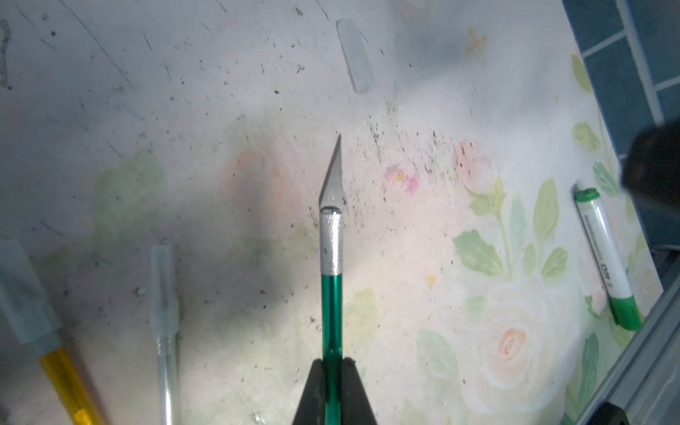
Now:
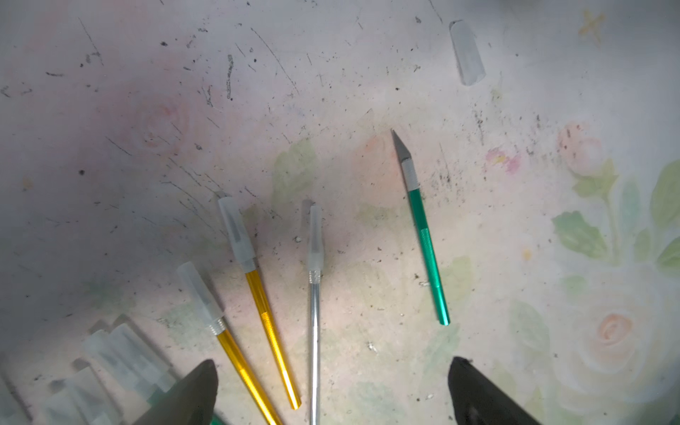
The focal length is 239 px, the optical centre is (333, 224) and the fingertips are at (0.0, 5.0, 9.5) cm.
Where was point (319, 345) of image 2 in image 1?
out of view
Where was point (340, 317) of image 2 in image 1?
[212, 389]
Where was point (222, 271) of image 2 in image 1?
[5, 355]
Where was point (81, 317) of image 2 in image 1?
out of view
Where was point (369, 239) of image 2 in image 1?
[248, 281]
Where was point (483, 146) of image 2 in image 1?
[381, 163]
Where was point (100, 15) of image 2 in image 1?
out of view
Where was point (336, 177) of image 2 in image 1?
[197, 203]
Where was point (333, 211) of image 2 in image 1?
[194, 249]
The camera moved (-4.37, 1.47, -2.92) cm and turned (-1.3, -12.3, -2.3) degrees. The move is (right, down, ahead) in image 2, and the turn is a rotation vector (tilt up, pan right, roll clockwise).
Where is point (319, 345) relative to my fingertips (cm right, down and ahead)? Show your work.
Same point in image 1: out of view, so can't triangulate
Estimated depth ≈ 16.2 cm
Right of the camera ≈ -0.9 cm
Down from the camera ≈ 7.6 cm
Offset = (right, down, depth) − fingertips = (-0.9, 7.6, 16.2) − (0.0, 5.0, 9.5) = (-0.9, 2.6, 6.7) cm
Between the fingers? no
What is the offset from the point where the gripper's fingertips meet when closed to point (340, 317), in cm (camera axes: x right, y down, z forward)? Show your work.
Same point in image 1: (212, 389)
Lens distortion: small
Corrected for the turn = (212, 389) rotated by (1.3, 12.3, 2.3) degrees = (267, 365)
Parallax in x = 267 − 340 = -73 px
Pixels from centre = 267 − 333 = -66 px
Depth = (focal length × move right − pixels from centre × move ahead) ÷ parallax = (239 × (-4.37) − (-66) × (-2.92)) ÷ (-73) = (-1044.43 − 192.72) ÷ (-73) = -1237.15 ÷ (-73) = 16.9 cm
Right of the camera ≈ 0.5 cm
Down from the camera ≈ 6.1 cm
Offset = (right, down, depth) − fingertips = (0.5, 6.1, 16.9) − (0.0, 5.0, 9.5) = (0.5, 1.1, 7.4) cm
Between the fingers? no
